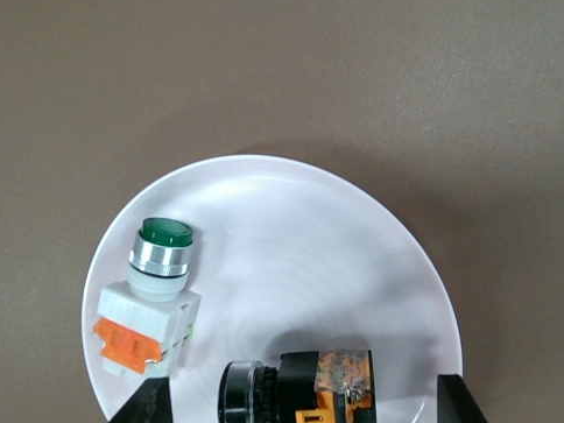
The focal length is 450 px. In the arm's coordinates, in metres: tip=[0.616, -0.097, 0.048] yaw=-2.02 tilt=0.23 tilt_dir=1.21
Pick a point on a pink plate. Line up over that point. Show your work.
Pink plate: pixel (308, 241)
Spot straight below the gripper: (336, 328)
Gap right in the image ≈ -0.013 m
Gap up in the image ≈ 0.043 m
Image right, in the arm's axes = (cos(yaw), sin(yaw)) = (cos(-2.02), sin(-2.02)) = (-0.434, -0.901)
Image up, in the arm's axes = (-sin(yaw), cos(yaw)) = (0.901, -0.434)
Move = gap right × image right + gap up × image up = -0.013 × (-0.434, -0.901) + 0.043 × (0.901, -0.434) = (0.044, -0.007) m
Goal = tip + move = (0.616, -0.097) + (0.044, -0.007) = (0.660, -0.104) m
Length of the move = √(0.044² + (-0.007)²) = 0.045 m
Lined up before moving (within 0.02 m)? 0.045 ≥ 0.02, so no
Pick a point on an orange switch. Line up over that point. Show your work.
Orange switch: pixel (296, 400)
Spot straight below the gripper: (336, 328)
Gap right in the image ≈ -0.011 m
Gap up in the image ≈ -0.020 m
Image right, in the arm's axes = (cos(yaw), sin(yaw)) = (cos(-2.02), sin(-2.02)) = (-0.434, -0.901)
Image up, in the arm's axes = (-sin(yaw), cos(yaw)) = (0.901, -0.434)
Move = gap right × image right + gap up × image up = -0.011 × (-0.434, -0.901) + (-0.020) × (0.901, -0.434) = (-0.013, 0.019) m
Goal = tip + move = (0.616, -0.097) + (-0.013, 0.019) = (0.603, -0.078) m
Length of the move = √((-0.013)² + 0.019²) = 0.023 m
Lined up before moving (within 0.02 m)? 0.023 ≥ 0.02, so no
